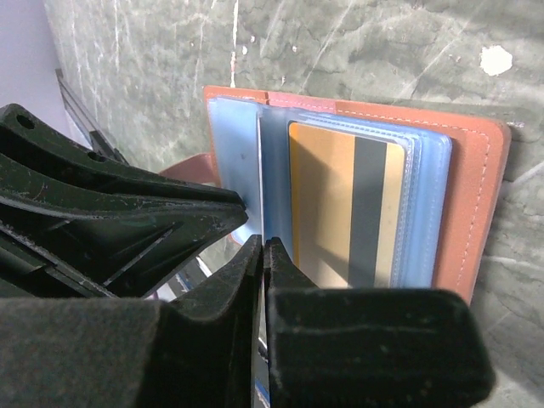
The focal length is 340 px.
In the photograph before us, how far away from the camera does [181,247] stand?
0.572ft

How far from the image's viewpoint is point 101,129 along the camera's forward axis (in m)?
0.46

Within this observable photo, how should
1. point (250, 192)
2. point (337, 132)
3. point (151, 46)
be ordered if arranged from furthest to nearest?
point (151, 46), point (250, 192), point (337, 132)

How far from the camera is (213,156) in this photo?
0.21 meters

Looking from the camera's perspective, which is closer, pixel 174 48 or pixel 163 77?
pixel 174 48

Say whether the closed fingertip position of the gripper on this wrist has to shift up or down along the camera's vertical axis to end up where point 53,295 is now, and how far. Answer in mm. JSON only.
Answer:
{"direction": "down", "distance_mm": 23}

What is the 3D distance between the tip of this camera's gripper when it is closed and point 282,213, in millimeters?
18

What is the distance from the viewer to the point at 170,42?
0.719 ft

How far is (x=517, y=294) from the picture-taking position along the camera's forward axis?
0.10m

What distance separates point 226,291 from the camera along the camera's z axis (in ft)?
0.28

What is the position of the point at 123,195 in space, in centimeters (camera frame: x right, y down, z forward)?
(-7.0, -0.3, 15.1)

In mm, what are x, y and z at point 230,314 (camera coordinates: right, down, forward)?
(-9, 22, 64)

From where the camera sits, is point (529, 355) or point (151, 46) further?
point (151, 46)

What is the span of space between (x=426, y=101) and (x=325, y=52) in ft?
0.15

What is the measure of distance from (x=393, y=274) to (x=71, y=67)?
0.55m

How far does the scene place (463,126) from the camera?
0.09 meters

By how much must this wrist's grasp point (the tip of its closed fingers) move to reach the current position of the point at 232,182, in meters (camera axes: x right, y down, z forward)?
(-0.023, -0.028, 0.044)

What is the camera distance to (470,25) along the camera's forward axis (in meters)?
0.09

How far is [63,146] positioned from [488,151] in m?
0.18

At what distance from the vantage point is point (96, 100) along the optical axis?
42.9 cm

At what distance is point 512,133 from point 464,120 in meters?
0.01

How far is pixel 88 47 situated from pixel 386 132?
1.309ft

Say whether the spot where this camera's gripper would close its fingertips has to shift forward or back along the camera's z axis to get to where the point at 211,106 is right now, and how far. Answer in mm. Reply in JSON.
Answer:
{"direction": "forward", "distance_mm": 38}

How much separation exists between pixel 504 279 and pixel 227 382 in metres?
0.09

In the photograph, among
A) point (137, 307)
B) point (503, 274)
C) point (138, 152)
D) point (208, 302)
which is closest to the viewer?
point (137, 307)

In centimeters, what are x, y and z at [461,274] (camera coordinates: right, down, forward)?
(5.7, 2.3, 10.3)

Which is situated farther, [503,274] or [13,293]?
[13,293]
